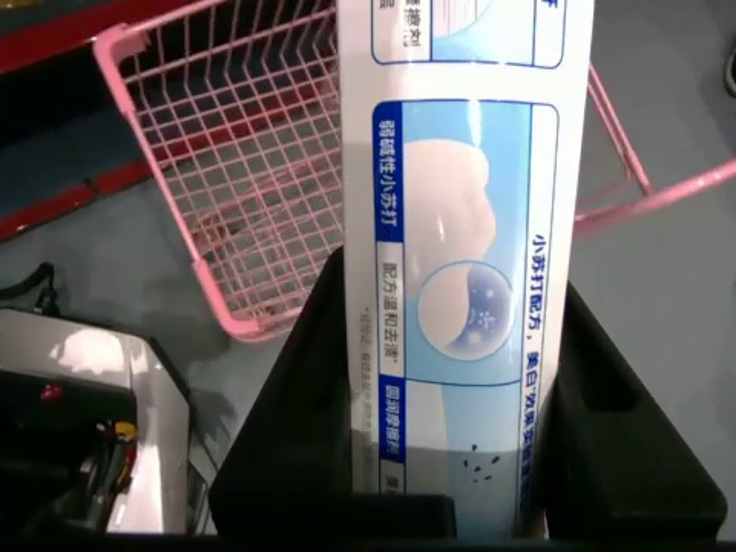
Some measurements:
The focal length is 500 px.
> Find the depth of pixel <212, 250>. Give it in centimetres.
Approximately 112.8 centimetres.
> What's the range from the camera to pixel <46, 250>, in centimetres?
Approximately 111.2 centimetres.
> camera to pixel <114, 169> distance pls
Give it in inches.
Approximately 42.6 inches.
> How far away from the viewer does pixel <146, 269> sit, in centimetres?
Approximately 115.9 centimetres.
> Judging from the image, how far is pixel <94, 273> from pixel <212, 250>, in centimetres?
Approximately 26.2 centimetres.
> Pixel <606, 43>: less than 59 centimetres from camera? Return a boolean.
False
